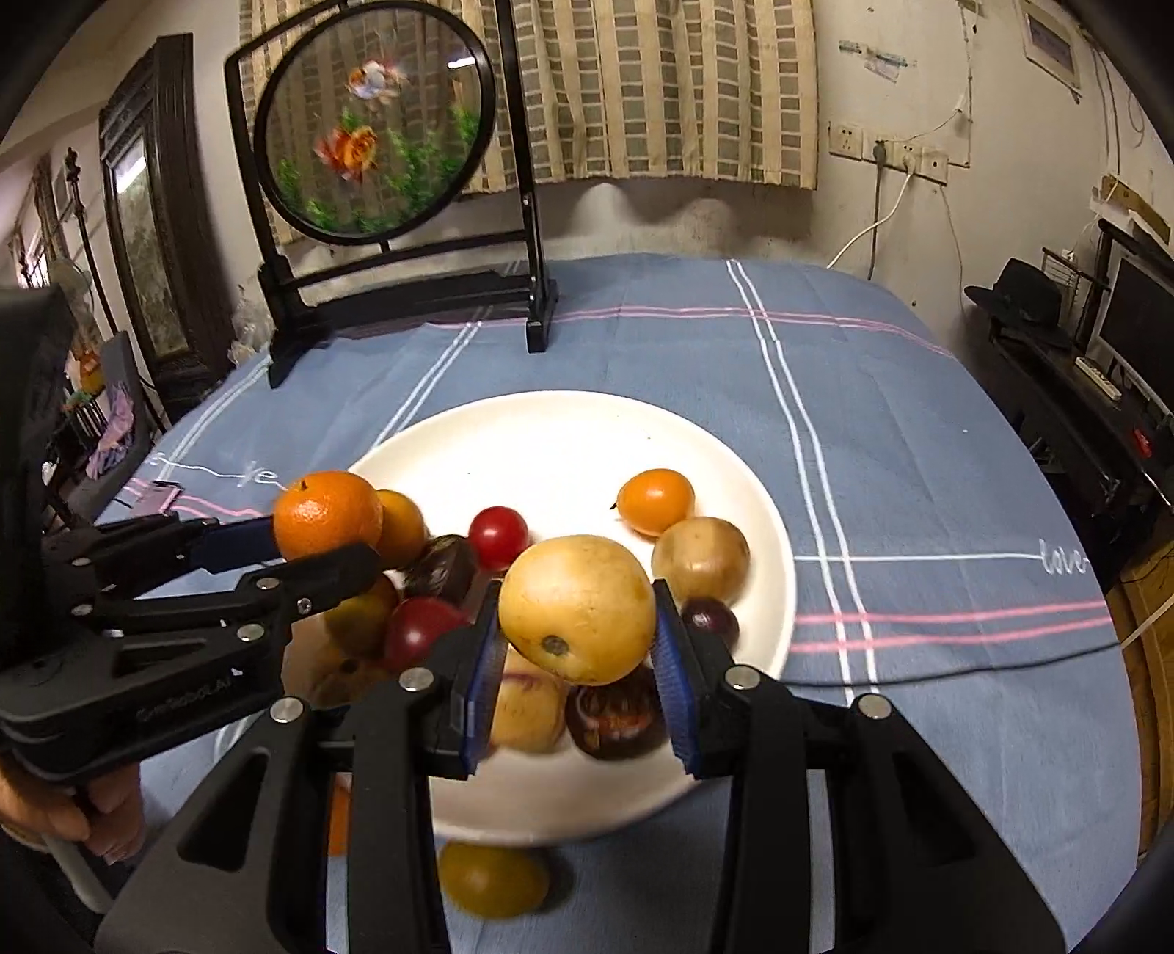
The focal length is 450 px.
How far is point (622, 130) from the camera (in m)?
0.722
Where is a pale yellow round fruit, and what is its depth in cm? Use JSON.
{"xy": [577, 607], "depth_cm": 9.6}
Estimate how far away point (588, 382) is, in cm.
35.8
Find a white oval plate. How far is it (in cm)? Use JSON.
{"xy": [552, 455], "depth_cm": 28.1}
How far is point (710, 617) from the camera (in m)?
0.164
